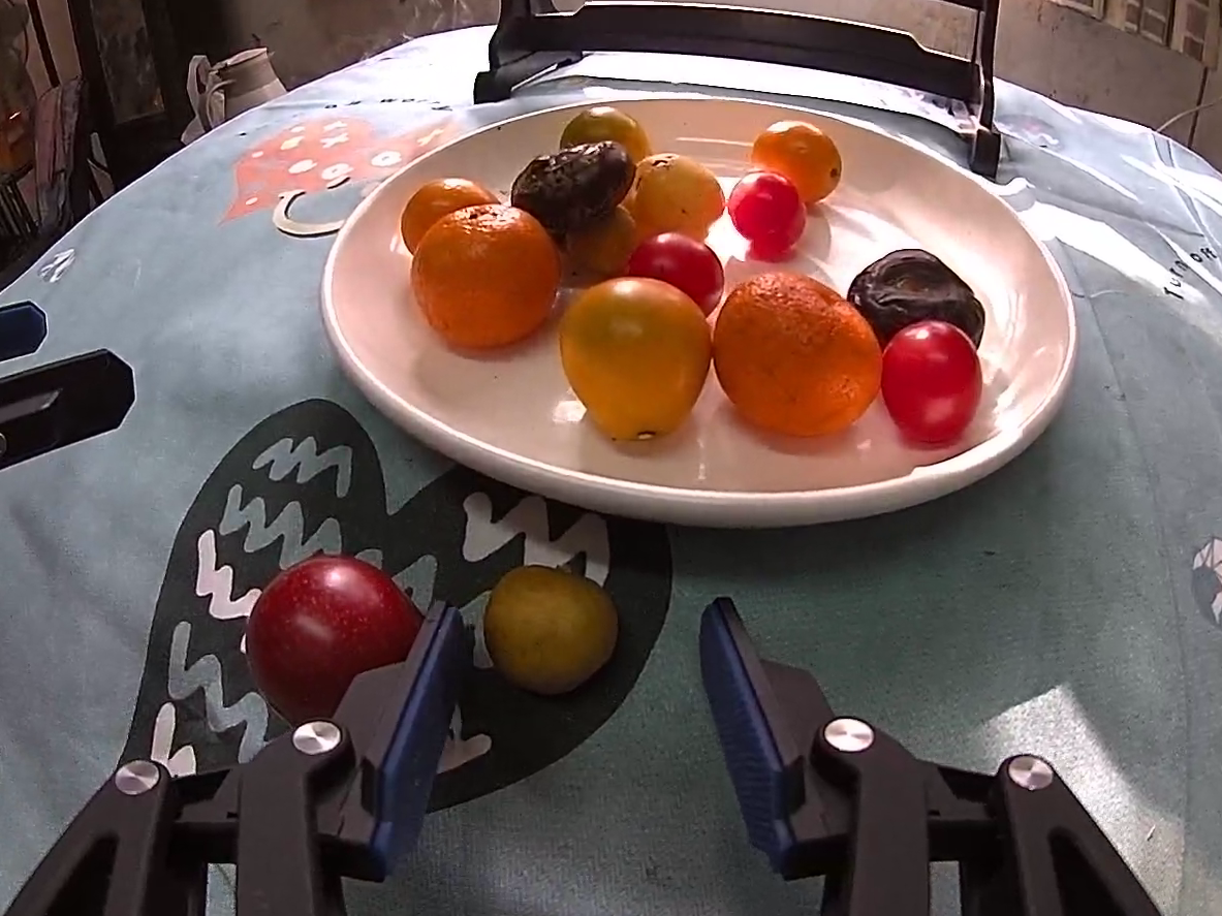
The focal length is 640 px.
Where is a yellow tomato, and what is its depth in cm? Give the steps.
Location: (635, 347)
Edges: (635, 278), (635, 439)
Apparent span = 439 - 278 = 161 px
Actual span ≈ 3.9 cm
Depth = focal length * actual span / apparent span = 640 * 3.9 / 161 = 15.5 cm
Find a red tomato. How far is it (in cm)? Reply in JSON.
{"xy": [929, 371], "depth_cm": 13.9}
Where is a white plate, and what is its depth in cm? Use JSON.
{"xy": [503, 412], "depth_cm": 17.4}
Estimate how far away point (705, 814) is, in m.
0.108
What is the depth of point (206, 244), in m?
0.284
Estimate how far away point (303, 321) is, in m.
0.226
